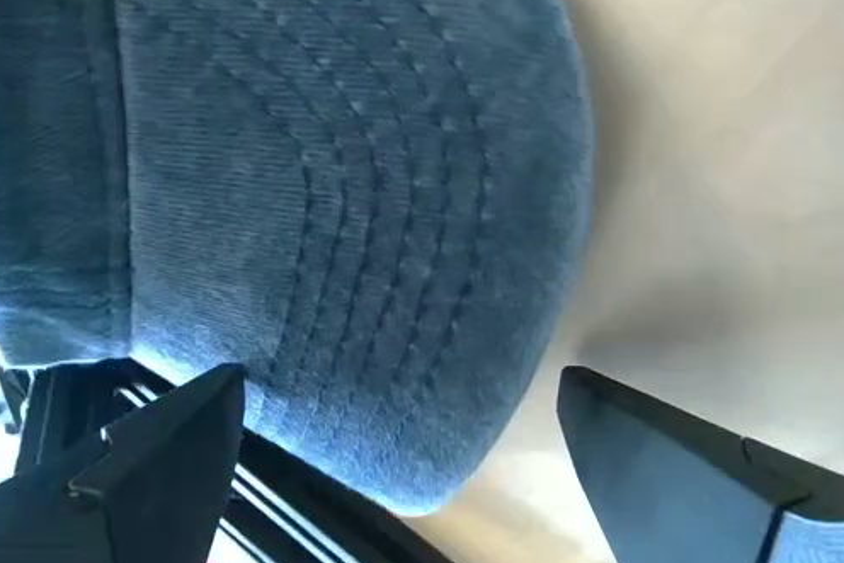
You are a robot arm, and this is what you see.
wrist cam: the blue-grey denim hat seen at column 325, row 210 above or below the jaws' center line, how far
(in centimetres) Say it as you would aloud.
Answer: four centimetres up
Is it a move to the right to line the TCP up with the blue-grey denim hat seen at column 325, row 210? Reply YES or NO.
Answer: NO
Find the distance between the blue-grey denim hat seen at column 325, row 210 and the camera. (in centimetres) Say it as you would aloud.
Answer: ten centimetres
